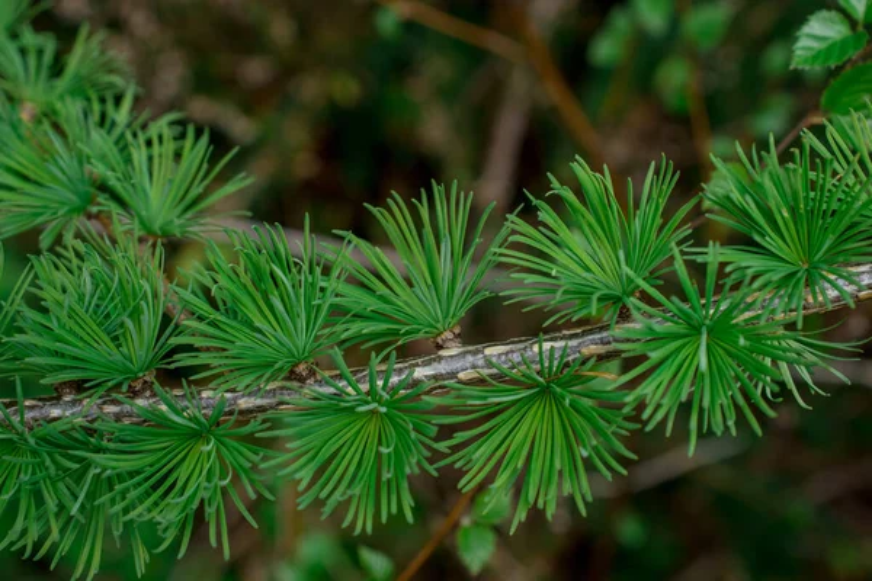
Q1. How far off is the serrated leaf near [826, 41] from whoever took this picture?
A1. 292 millimeters

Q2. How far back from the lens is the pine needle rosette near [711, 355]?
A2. 229 millimeters

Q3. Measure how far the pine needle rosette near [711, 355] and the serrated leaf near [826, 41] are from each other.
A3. 111 millimeters

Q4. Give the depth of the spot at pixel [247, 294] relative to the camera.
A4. 244 millimeters

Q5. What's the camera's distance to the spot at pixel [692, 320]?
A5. 228 millimeters

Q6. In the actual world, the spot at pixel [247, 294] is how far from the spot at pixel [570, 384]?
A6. 73 millimeters

